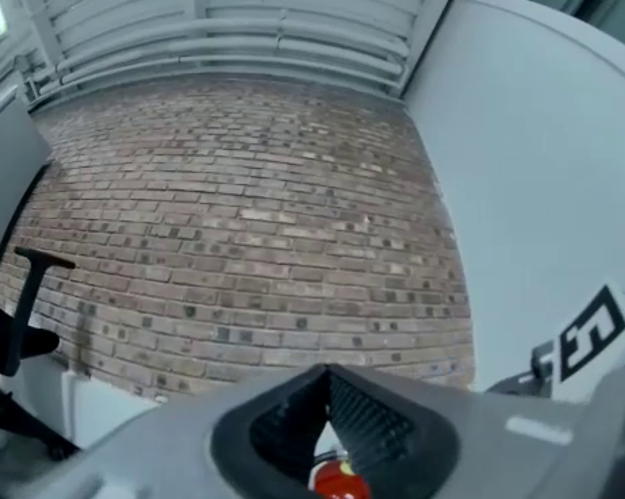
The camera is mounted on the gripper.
the depth at the surface at x=179, y=269? -> Its depth is about 63.5 centimetres.
How far from the surface at x=336, y=106 is the surface at x=242, y=253? -> Around 119.7 centimetres.
The surface at x=242, y=253 — depth? -> 70.1 centimetres from the camera.
The surface at x=336, y=106 — depth? -> I'd say 124.0 centimetres.
How long would a straight line from the surface at x=196, y=350 to the surface at x=179, y=269 be? -> About 28.3 centimetres, straight-line.
I want the one farther from the camera, the surface at x=196, y=350 or the surface at x=346, y=102. -> The surface at x=346, y=102 is farther.
Is the distance from the camera to the surface at x=379, y=104 smaller than the distance from the camera to the surface at x=156, y=377? -> nope
